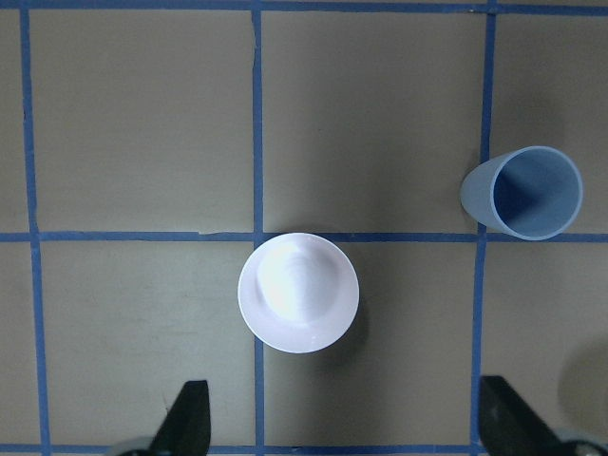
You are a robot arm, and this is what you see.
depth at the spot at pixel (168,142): 46.7 cm
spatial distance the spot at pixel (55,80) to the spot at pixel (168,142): 13.3 cm
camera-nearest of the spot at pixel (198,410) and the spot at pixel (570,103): the spot at pixel (198,410)
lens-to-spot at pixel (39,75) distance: 46.0 cm
